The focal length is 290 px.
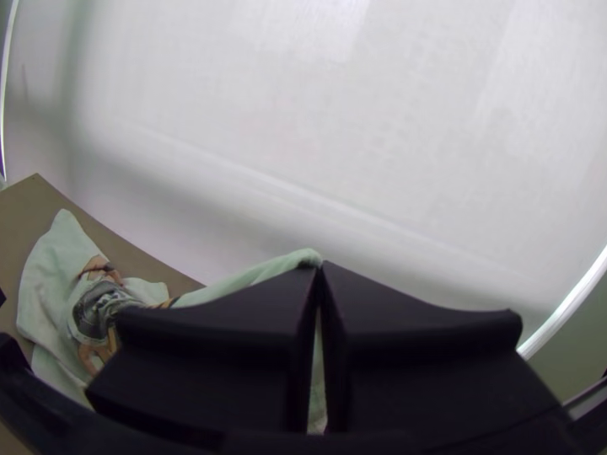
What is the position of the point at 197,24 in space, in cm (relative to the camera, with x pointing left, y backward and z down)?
(18.4, -37.0, -32.8)

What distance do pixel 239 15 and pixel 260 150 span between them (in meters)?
0.229

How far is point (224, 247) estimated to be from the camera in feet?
1.873

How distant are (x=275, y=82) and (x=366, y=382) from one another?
0.442 m

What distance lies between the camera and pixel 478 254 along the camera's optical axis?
48.5cm

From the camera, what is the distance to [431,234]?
1.583 ft

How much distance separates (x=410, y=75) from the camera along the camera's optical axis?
358 millimetres

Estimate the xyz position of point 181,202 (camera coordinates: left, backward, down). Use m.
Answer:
(0.243, -0.542, -0.045)

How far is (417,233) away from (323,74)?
313 mm

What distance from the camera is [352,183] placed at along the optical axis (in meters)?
0.462

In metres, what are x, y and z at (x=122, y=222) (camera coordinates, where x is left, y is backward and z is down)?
(0.435, -0.600, -0.001)

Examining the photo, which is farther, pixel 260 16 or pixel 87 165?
pixel 87 165

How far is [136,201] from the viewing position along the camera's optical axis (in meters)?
0.566

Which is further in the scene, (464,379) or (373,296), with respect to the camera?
(373,296)

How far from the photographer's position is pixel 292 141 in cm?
44.6

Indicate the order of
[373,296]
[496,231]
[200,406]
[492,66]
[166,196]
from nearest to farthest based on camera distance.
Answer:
[200,406]
[373,296]
[492,66]
[496,231]
[166,196]

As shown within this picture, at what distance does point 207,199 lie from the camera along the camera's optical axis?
52.7 cm

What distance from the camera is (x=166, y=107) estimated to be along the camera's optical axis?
17.79 inches

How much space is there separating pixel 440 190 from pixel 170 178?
496 mm

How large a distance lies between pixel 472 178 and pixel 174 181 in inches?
21.36

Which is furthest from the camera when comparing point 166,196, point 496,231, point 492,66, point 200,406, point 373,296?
point 166,196

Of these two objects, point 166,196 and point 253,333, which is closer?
point 253,333

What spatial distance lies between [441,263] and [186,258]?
52.8 centimetres
